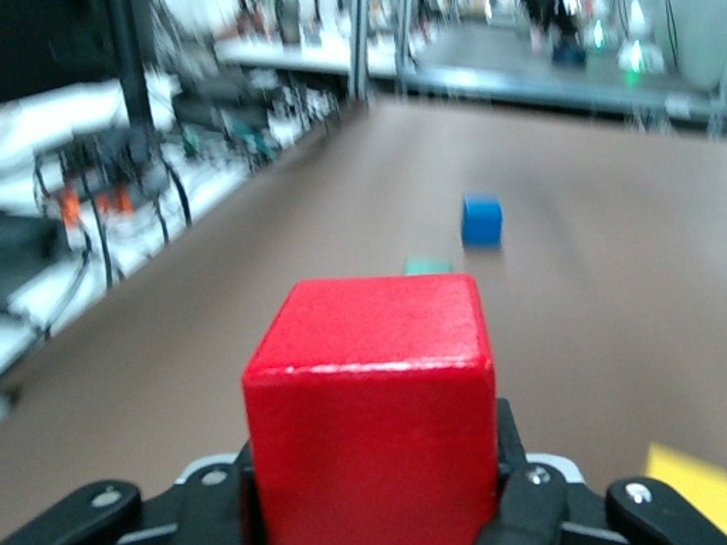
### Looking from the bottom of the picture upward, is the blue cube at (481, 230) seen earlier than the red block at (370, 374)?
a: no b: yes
a

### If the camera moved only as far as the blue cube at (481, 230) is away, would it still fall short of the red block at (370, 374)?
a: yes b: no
b

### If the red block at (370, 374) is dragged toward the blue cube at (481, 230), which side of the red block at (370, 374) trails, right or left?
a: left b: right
a

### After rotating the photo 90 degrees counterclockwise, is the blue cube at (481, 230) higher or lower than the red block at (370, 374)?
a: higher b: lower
a

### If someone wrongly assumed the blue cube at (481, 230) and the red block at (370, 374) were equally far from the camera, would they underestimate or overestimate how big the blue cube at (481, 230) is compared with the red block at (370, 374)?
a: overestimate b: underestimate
b

